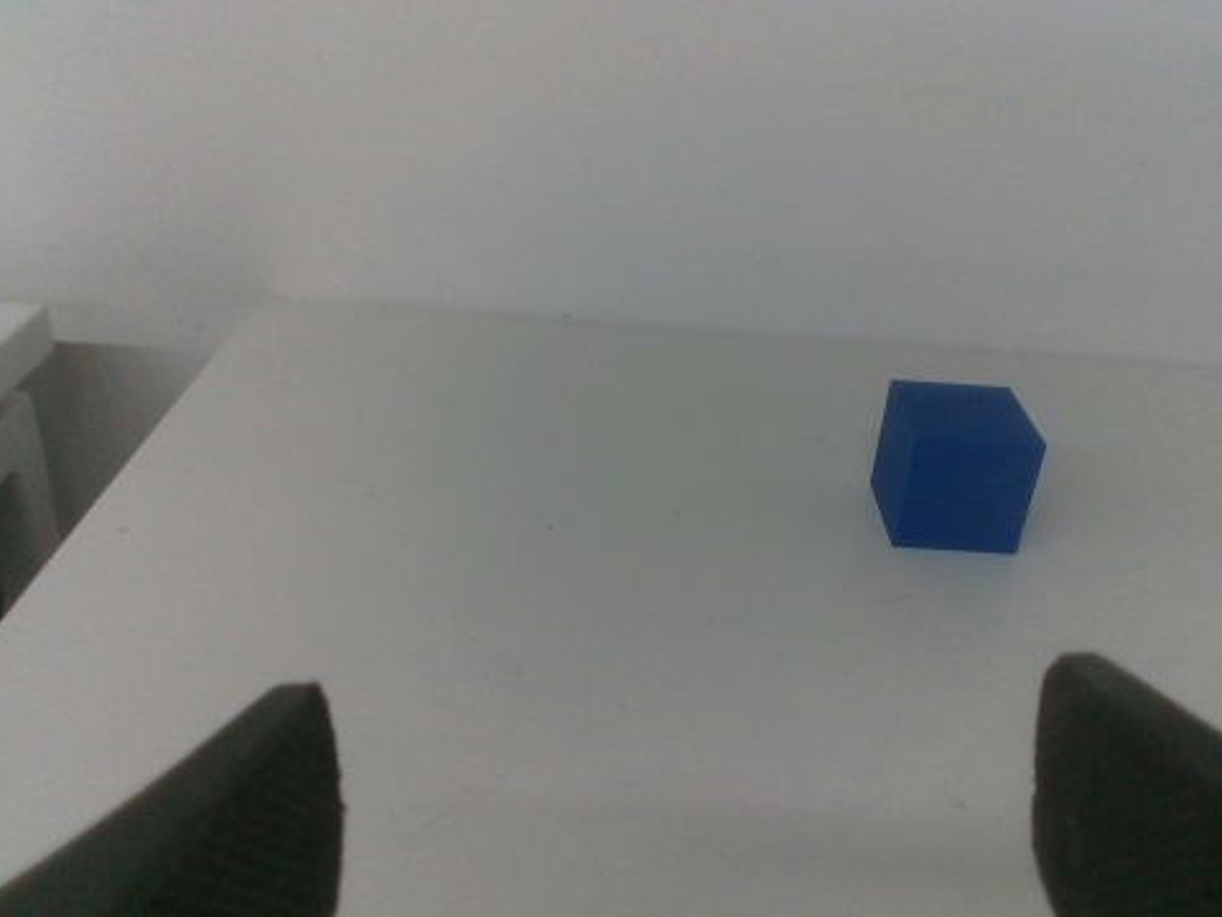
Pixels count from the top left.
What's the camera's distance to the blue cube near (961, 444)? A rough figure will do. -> Around 44 cm
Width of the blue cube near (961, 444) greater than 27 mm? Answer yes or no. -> Yes
